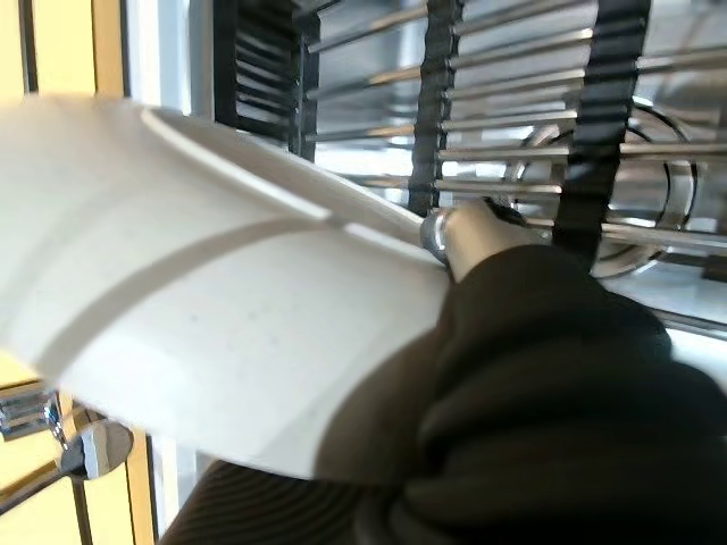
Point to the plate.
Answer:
(194, 294)

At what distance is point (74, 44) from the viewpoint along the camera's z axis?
25.7cm

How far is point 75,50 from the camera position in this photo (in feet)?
0.847

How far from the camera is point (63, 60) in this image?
0.842 feet
